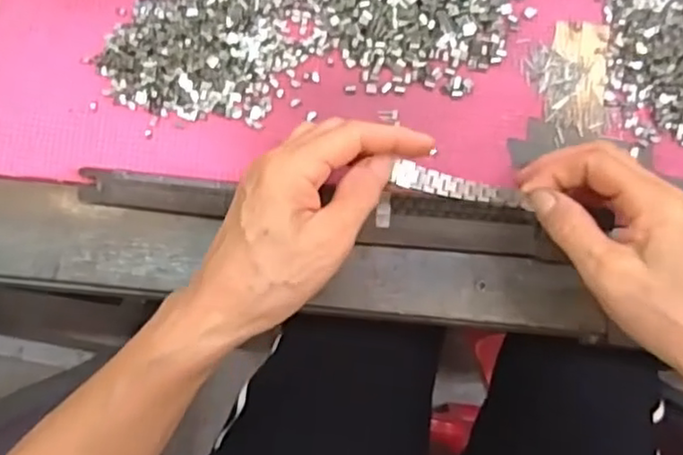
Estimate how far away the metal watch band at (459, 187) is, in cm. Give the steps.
Edges: (391, 171), (530, 210)
Real span ≈ 7.7 cm
Span in the image = √((530 − 391)² + (210 − 171)²) = 144 px
Focal length ≈ 660 px
Depth = focal length × real span ÷ span in the image = 660 × 7.7 ÷ 144 = 35.3 cm
